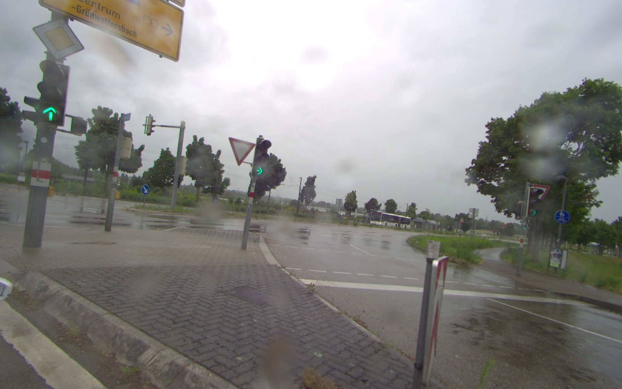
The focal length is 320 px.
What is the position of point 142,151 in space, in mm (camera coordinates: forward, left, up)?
(38084, 20234, 5968)

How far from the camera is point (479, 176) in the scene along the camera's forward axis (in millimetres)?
20003

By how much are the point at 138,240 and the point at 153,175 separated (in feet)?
167

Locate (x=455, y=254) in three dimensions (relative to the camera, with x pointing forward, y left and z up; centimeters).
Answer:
(1639, -736, -254)

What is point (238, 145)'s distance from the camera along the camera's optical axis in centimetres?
935

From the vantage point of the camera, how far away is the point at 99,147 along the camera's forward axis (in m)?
33.9

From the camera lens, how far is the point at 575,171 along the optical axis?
15.7 m

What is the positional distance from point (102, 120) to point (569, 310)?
1713 inches

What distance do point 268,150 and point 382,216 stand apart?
197ft

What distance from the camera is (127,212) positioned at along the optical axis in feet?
56.4

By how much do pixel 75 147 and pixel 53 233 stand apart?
108ft

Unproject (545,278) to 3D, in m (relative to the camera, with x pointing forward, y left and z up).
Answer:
(12.97, -9.45, -2.95)

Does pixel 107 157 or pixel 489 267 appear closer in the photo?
pixel 489 267

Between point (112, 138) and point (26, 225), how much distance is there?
101ft

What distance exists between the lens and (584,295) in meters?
9.76

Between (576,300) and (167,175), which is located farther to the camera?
(167,175)

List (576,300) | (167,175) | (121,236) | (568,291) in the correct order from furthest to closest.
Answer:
(167,175), (568,291), (576,300), (121,236)

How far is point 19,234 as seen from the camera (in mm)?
7356

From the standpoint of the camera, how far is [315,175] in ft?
261

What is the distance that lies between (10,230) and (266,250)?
6.35 meters

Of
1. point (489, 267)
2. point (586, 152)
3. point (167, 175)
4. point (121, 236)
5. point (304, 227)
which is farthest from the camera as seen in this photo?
point (167, 175)

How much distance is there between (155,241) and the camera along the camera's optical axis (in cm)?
887

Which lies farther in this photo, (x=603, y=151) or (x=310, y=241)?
(x=603, y=151)
